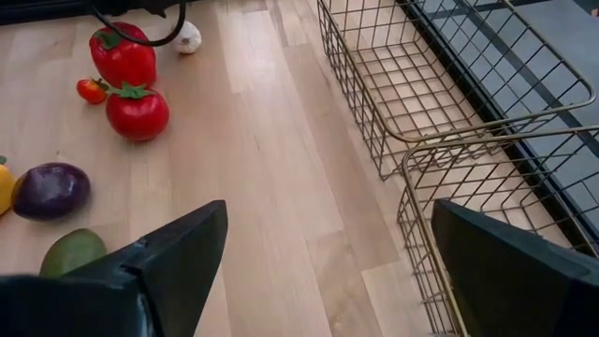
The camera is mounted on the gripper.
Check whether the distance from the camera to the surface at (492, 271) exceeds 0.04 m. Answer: yes
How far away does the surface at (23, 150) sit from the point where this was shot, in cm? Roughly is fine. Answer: 39
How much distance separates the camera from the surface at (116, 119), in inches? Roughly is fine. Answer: 14
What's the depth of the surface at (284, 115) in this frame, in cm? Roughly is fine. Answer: 43
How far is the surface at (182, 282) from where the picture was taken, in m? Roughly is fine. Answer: 0.07
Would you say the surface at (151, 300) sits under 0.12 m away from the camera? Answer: yes
